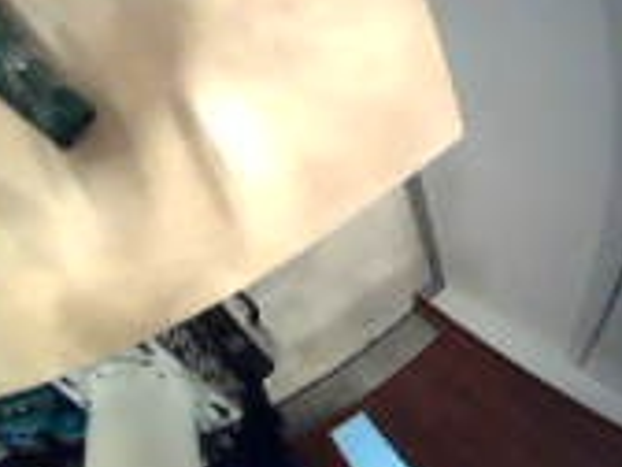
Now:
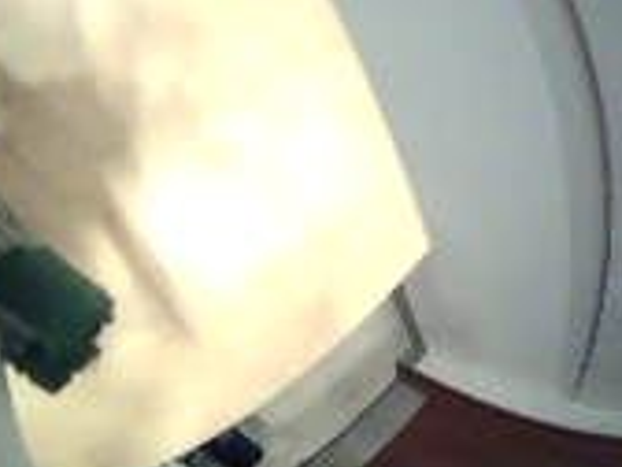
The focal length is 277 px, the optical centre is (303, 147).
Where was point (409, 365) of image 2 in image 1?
[426, 297]
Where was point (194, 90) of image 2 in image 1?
out of view
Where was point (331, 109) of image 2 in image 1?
out of view
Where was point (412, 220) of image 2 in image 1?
[445, 99]
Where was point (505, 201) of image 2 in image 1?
[547, 134]
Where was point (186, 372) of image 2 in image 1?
[172, 227]
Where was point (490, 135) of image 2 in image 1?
[539, 57]
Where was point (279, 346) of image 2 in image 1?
[279, 211]
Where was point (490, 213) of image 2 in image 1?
[530, 145]
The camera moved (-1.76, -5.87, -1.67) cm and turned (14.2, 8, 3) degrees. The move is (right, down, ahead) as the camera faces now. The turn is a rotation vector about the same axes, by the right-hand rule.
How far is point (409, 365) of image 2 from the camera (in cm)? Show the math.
In image 1: (426, 297)
Lens distortion: too large to triangulate
Estimated depth ≈ 109.7 cm
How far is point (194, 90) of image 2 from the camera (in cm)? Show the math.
In image 1: out of view, so can't triangulate
Estimated depth ≈ 16.5 cm
